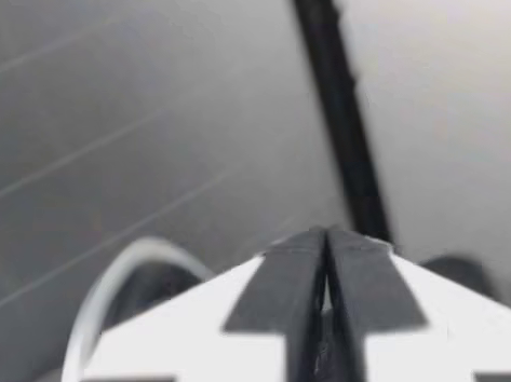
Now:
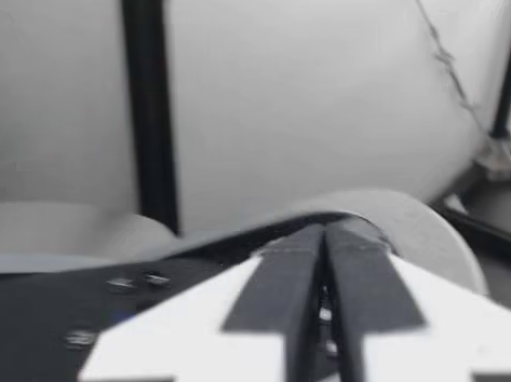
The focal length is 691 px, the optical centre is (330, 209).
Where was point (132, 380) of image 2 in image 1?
on the gripper
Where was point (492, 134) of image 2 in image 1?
out of view
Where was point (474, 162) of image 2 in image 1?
out of view
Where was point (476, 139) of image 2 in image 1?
out of view
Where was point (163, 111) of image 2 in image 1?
[375, 182]
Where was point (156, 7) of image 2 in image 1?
[352, 89]
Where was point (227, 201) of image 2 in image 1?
[458, 247]
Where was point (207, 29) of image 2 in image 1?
[410, 91]
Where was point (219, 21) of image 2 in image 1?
[421, 79]
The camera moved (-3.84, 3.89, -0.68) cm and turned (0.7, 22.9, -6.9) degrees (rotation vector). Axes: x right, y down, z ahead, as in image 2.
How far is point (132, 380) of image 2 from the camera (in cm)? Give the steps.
Same point in image 1: it moves with the camera, so can't triangulate
Depth by eye ≈ 6.0 cm
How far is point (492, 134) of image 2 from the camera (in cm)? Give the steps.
Same point in image 1: out of view, so can't triangulate
Depth by eye ≈ 87.6 cm
